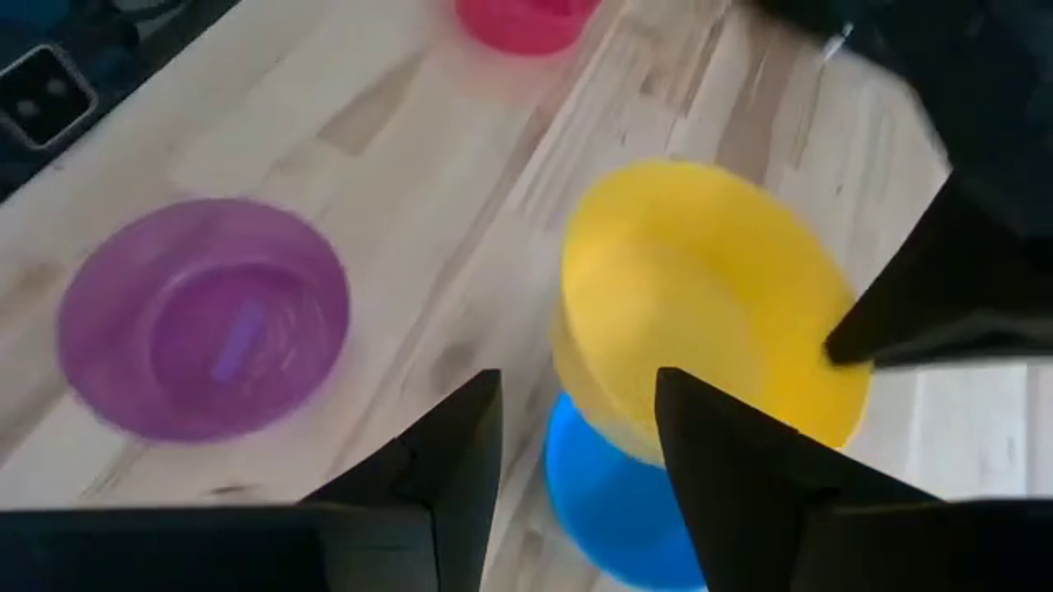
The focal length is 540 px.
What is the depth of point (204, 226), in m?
0.27
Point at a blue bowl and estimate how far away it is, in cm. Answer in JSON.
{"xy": [616, 507], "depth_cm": 29.0}
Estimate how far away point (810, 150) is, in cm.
43.8
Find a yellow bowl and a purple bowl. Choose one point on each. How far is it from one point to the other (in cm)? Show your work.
Yellow bowl: at (703, 286), depth ≈ 22.1 cm
Purple bowl: at (206, 309), depth ≈ 28.2 cm
Offset across the image ≈ 24.3 cm
Depth offset = 28.2 - 22.1 = 6.1 cm
Total distance = √(offset across the image² + depth offset²) = √(24.3² + 6.1²) = 25.1 cm
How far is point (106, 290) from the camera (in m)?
0.26
